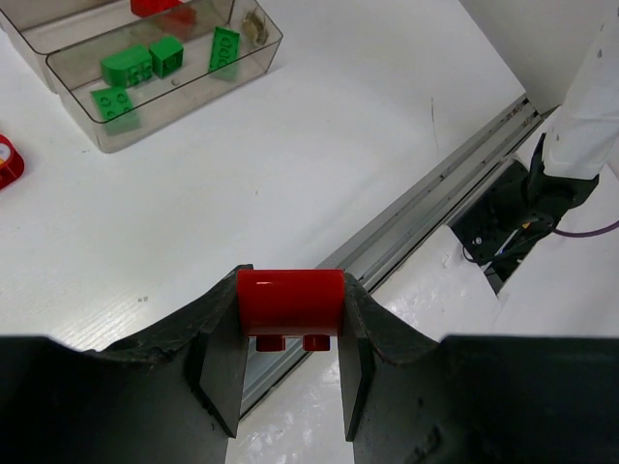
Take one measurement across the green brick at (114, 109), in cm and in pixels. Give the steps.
Physical size ≈ 3.2 cm
Edges: (101, 115), (132, 102)
Size in the image = sqrt((132 - 101)^2 + (115 - 102)^2) = 34 px
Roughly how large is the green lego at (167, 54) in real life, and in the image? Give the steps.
Physical size ≈ 3.6 cm
Edges: (153, 63), (182, 46)
Size in the image = sqrt((182 - 153)^2 + (63 - 46)^2) = 34 px
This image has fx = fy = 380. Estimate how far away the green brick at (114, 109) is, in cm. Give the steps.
Depth = focal length * physical size / size in the image = 380 * 3.2 / 34 = 35.8 cm
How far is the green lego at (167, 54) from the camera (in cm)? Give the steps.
Depth = focal length * physical size / size in the image = 380 * 3.6 / 34 = 40.2 cm
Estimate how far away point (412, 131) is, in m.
0.547
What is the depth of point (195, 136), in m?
0.424
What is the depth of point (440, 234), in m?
0.510
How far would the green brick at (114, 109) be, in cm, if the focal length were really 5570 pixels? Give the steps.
Depth = focal length * physical size / size in the image = 5570 * 3.2 / 34 = 524.2 cm
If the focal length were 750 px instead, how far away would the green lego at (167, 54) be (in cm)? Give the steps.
Depth = focal length * physical size / size in the image = 750 * 3.6 / 34 = 79.4 cm
